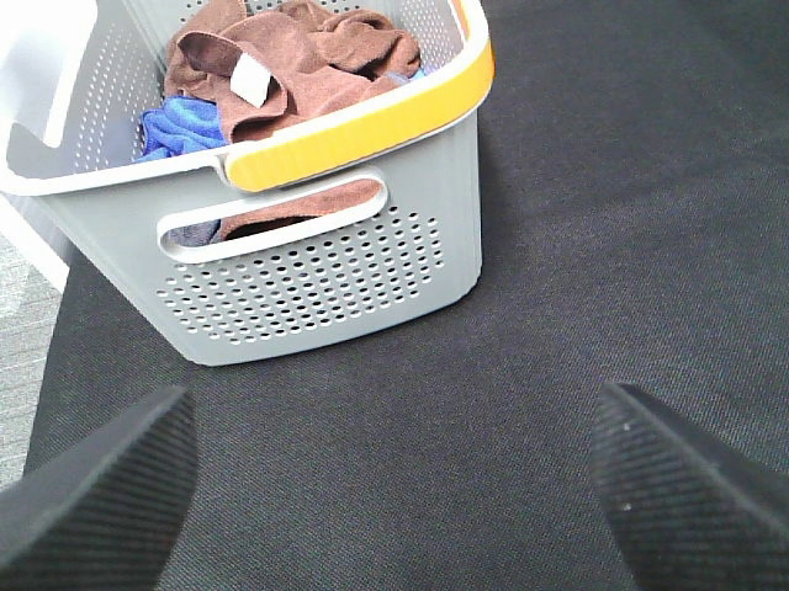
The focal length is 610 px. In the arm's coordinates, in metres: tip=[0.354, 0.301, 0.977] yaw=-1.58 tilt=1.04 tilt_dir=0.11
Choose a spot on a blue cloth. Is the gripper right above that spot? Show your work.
Blue cloth: at (185, 122)
Going straight down, the gripper lands: below the picture
Gap right in the picture ≈ -0.196 m
Gap up in the picture ≈ 0.343 m
Picture right, in the arm's axes = (cos(yaw), sin(yaw)) = (cos(-1.58), sin(-1.58)) = (-0.009, -1.000)
Picture up, in the arm's axes = (-sin(yaw), cos(yaw)) = (1.000, -0.009)
Move = gap right × picture right + gap up × picture up = -0.196 × (-0.009, -1.000) + 0.343 × (1.000, -0.009) = (0.345, 0.193) m
Goal = tip + move = (0.354, 0.301) + (0.345, 0.193) = (0.699, 0.494) m
Length of the move = √(0.345² + 0.193²) = 0.395 m
Lined up (within 0.02 m)? 0.395 ≥ 0.02, so no
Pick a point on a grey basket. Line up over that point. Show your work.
Grey basket: at (319, 276)
Going straight down, the gripper lands: below the picture
Gap right in the picture ≈ -0.073 m
Gap up in the picture ≈ 0.173 m
Picture right, in the arm's axes = (cos(yaw), sin(yaw)) = (cos(-1.58), sin(-1.58)) = (-0.009, -1.000)
Picture up, in the arm's axes = (-sin(yaw), cos(yaw)) = (1.000, -0.009)
Move = gap right × picture right + gap up × picture up = -0.073 × (-0.009, -1.000) + 0.173 × (1.000, -0.009) = (0.174, 0.071) m
Goal = tip + move = (0.354, 0.301) + (0.174, 0.071) = (0.528, 0.372) m
Length of the move = √(0.174² + 0.071²) = 0.188 m
Already lined up (within 0.02 m)? 0.188 ≥ 0.02, so no
